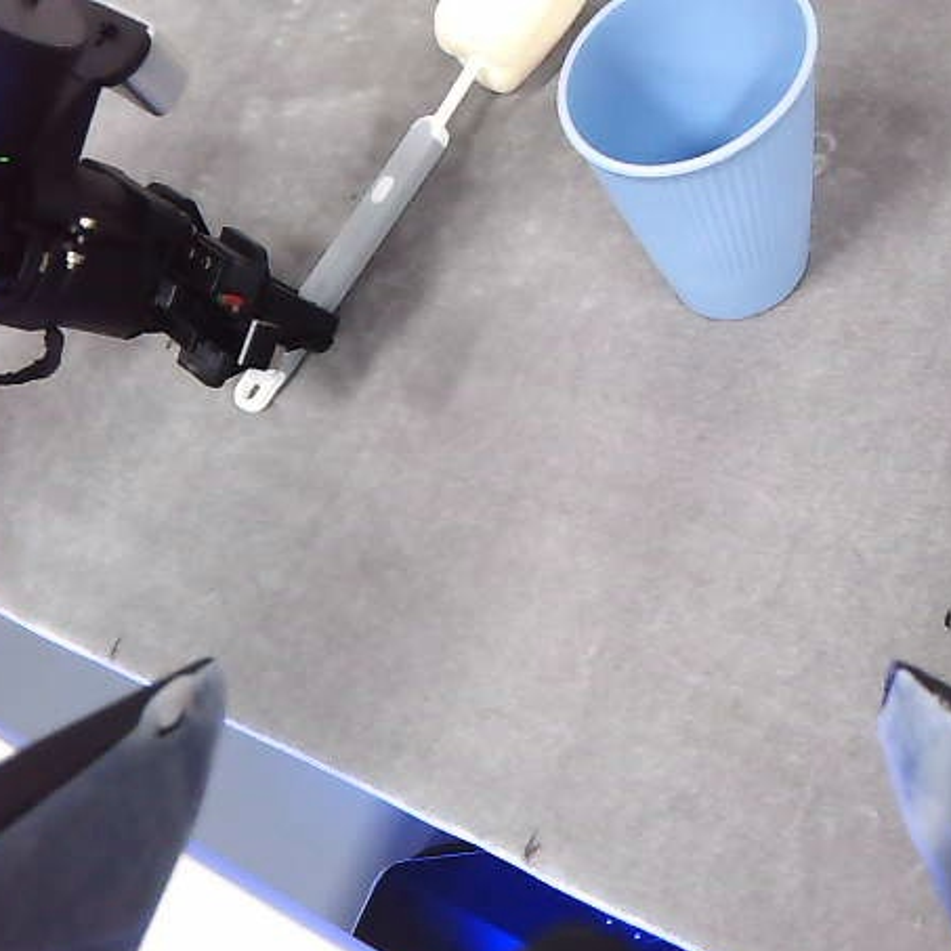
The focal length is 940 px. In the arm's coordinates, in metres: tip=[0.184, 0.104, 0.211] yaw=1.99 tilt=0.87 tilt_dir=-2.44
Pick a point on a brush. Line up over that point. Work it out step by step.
Brush: at (385, 200)
Where the gripper would land: (744, 844)
Error right in the image: about -0.144 m
Error up in the image: about 0.286 m
Image right, in the arm's axes = (cos(yaw), sin(yaw)) = (cos(1.99), sin(1.99)) = (-0.407, 0.913)
Image up, in the arm's axes = (-sin(yaw), cos(yaw)) = (-0.913, -0.407)
Move = error right * image right + error up * image up = -0.144 * (-0.407, 0.913) + 0.286 * (-0.913, -0.407) = (-0.203, -0.248) m
Target = tip + move = (0.184, 0.104) + (-0.203, -0.248) = (-0.019, -0.144) m
Distance to move = sqrt((-0.203)^2 + (-0.248)^2) = 0.320 m
Lined up to begin with (within 0.02 m)? 0.320 >= 0.02, so no
